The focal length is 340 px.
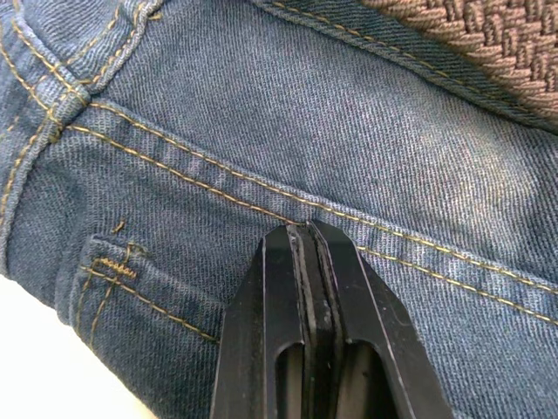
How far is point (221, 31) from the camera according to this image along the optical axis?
10.1 centimetres

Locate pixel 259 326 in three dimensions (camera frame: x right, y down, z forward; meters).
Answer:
(-0.003, 0.020, 0.058)

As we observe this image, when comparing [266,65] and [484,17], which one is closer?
[484,17]

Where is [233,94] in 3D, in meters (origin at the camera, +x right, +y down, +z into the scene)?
(-0.012, -0.033, 0.099)

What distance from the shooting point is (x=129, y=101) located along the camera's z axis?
0.10 metres

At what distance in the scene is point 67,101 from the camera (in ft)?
0.30

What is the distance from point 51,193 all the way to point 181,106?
0.04 metres

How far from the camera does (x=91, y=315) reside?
0.300ft

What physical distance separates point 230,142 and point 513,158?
84mm

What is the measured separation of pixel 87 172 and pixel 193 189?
30mm

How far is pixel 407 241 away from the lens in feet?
0.32

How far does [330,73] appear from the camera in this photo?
0.342 ft

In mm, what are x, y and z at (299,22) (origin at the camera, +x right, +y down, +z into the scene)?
(7, -57, 104)

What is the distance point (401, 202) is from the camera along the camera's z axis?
0.322ft

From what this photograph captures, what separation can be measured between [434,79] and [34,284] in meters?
0.13

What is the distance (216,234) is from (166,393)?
0.138 feet

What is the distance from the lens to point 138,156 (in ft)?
0.31

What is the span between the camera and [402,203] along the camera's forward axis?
9.8 centimetres

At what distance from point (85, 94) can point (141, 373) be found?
0.08 meters
